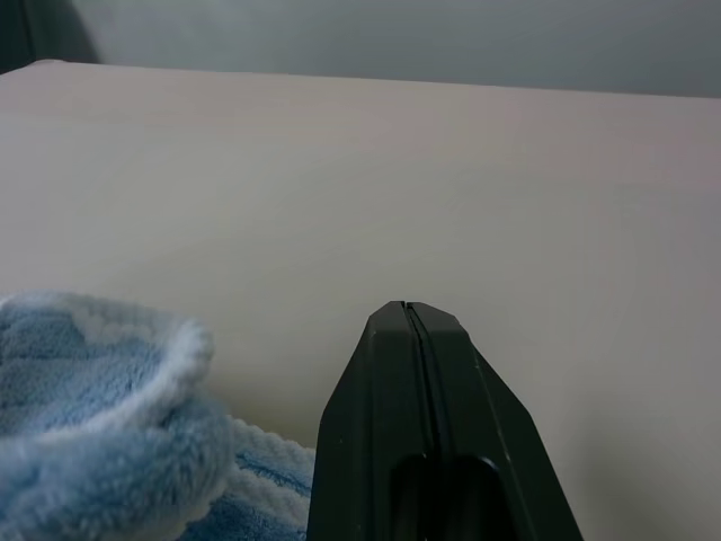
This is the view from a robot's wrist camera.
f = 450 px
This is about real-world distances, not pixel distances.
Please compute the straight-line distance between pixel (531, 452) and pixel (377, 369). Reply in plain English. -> Going straight from pixel (531, 452) to pixel (377, 369) covers 2.4 cm.
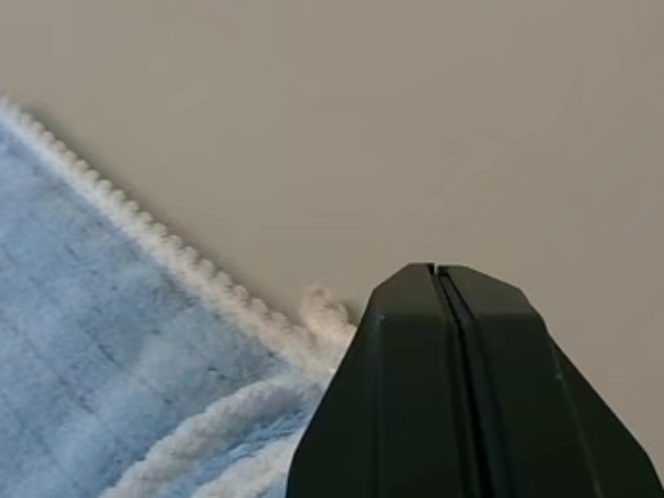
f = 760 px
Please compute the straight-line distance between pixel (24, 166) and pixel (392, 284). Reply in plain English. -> Going straight from pixel (24, 166) to pixel (392, 284) covers 17.9 cm.
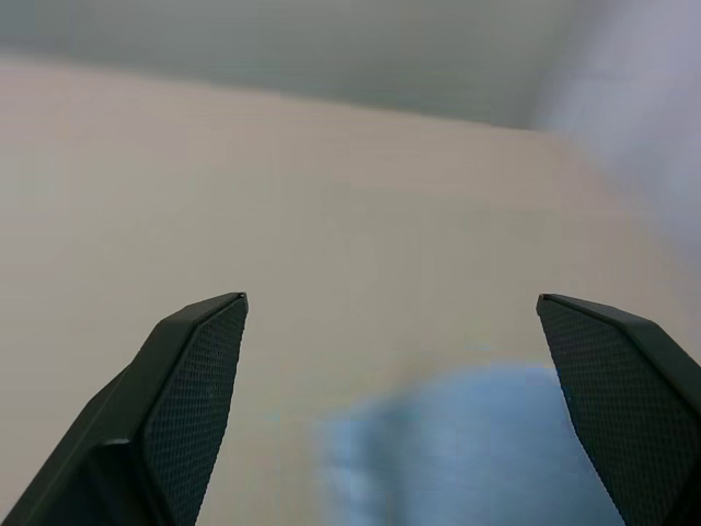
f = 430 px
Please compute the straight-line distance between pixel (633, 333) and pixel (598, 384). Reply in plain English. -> Going straight from pixel (633, 333) to pixel (598, 384) covers 1.4 cm.
